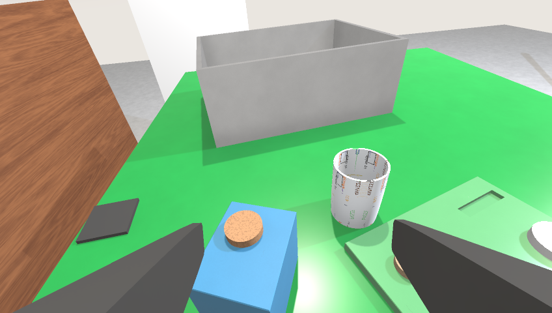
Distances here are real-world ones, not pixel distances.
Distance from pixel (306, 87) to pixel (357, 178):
0.16 m
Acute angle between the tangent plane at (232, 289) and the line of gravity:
90°
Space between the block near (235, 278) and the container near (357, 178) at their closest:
0.05 m
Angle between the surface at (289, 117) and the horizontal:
90°
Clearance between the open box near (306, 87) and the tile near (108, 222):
0.12 m
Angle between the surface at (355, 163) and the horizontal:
90°
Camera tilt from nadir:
54°
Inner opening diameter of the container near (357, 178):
0.04 m
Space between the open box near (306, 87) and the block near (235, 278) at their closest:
0.18 m
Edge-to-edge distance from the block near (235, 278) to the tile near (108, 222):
0.12 m
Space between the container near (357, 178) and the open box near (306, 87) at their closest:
0.15 m
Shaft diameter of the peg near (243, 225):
0.03 m
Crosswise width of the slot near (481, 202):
0.01 m
